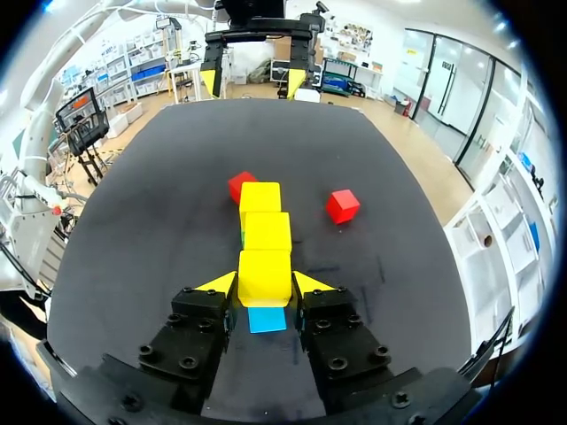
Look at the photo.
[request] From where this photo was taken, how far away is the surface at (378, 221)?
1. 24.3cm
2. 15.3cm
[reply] 1
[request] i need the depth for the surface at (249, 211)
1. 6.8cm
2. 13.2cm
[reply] 2
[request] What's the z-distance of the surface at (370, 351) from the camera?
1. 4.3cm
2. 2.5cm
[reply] 1
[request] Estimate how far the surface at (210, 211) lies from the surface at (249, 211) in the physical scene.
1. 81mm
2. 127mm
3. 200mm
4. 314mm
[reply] 2
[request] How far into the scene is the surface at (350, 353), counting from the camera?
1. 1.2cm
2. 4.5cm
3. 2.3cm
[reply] 2
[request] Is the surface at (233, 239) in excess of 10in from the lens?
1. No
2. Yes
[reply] 1
